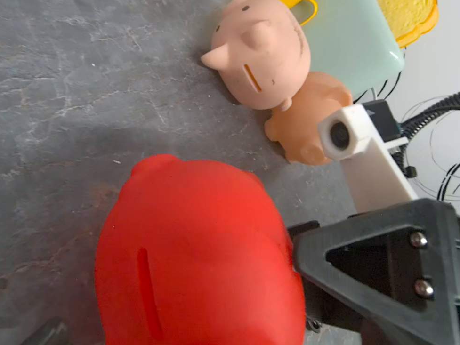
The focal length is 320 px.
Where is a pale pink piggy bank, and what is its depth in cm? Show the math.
Position in the image: (259, 55)
Endpoints: (215, 31), (307, 73)
Size in pixels = √((307 - 215)² + (73 - 31)²) = 101 px
Real size ≈ 10.6 cm
Distance = focal length · real size / size in pixels = 320 · 10.6 / 101 = 33.6 cm
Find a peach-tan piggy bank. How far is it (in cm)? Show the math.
Position in the image: (290, 128)
Endpoints: (285, 152), (346, 88)
Size in pixels = √((346 - 285)² + (152 - 88)²) = 88 px
Real size ≈ 10.2 cm
Distance = focal length · real size / size in pixels = 320 · 10.2 / 88 = 37.1 cm
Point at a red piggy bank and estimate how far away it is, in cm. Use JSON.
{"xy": [196, 278], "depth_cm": 12.1}
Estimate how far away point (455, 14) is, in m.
0.65
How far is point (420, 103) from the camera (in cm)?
67.7
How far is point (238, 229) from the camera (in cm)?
13.2
